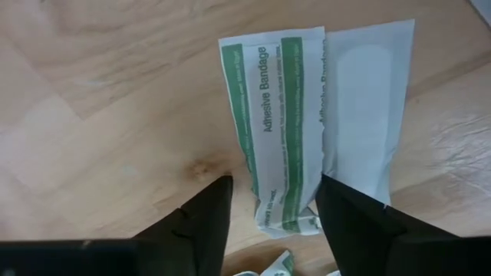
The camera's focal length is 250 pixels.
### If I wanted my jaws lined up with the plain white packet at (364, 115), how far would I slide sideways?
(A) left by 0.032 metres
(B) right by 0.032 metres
(B) right by 0.032 metres

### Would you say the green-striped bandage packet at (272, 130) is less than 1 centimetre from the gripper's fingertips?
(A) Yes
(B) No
(B) No

